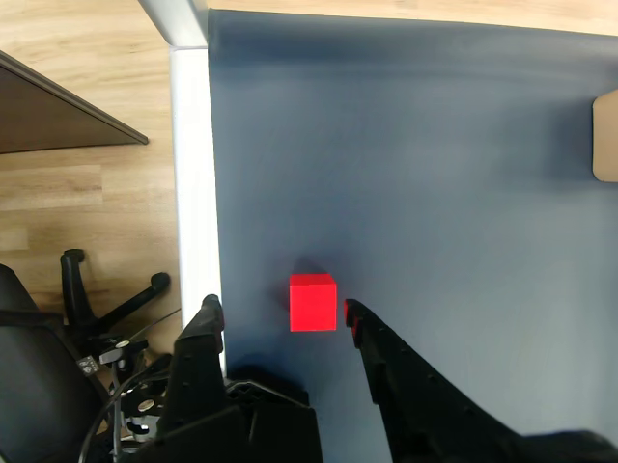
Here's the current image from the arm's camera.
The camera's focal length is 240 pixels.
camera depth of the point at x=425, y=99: 18.8 centimeters.
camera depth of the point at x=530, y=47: 18.8 centimeters.
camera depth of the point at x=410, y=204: 19.2 centimeters.
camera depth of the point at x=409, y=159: 19.0 centimeters.
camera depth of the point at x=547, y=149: 19.3 centimeters.
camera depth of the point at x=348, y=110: 18.7 centimeters.
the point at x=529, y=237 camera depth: 19.7 centimeters.
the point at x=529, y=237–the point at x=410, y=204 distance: 10.5 centimeters.
